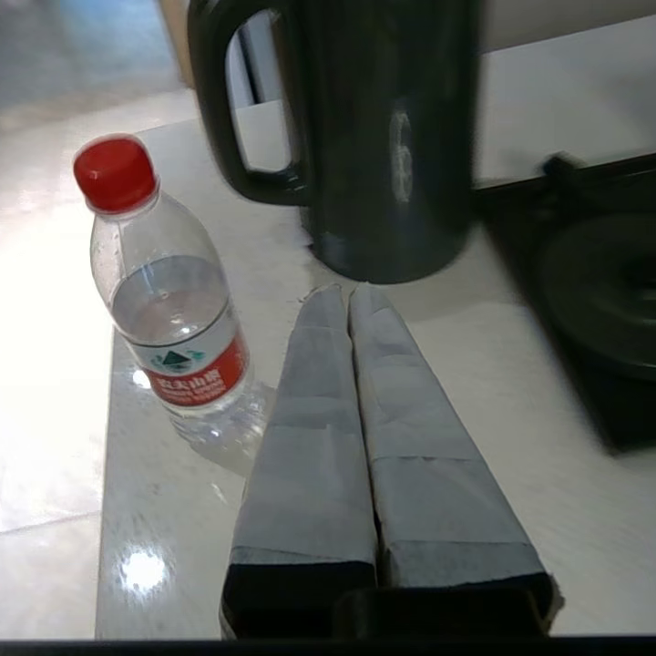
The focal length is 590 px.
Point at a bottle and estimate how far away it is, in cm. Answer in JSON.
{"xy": [158, 271], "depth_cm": 28.6}
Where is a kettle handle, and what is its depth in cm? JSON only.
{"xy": [275, 188], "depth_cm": 41.4}
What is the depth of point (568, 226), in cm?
44.7
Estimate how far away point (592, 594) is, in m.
0.31
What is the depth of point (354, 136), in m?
0.37
